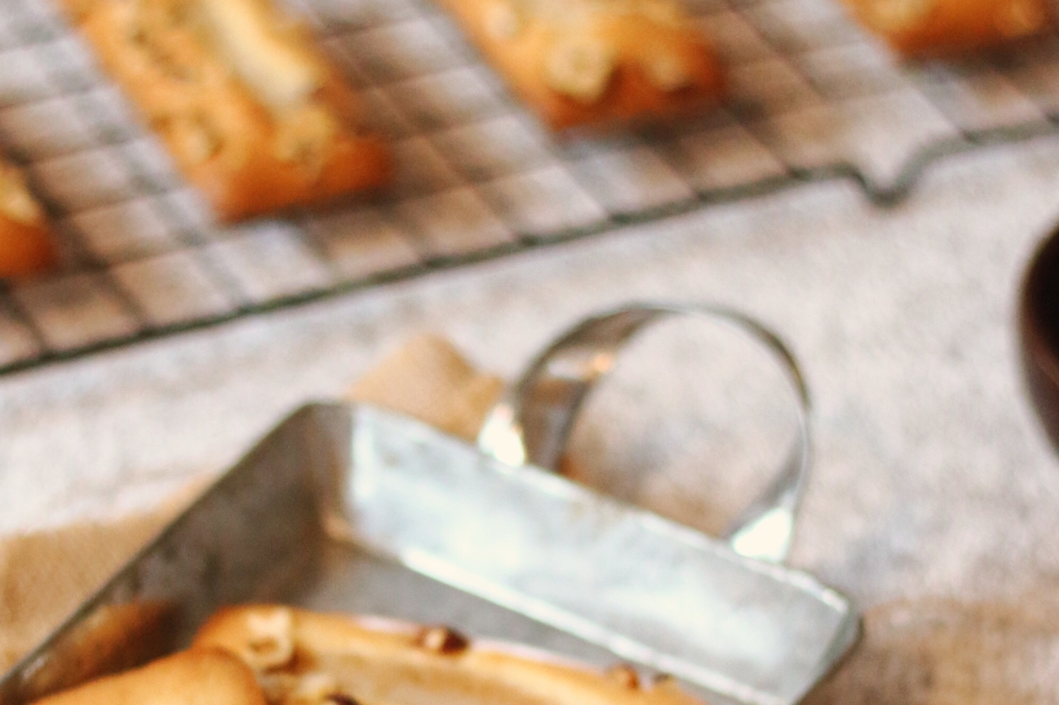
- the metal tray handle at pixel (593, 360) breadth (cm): 5.5
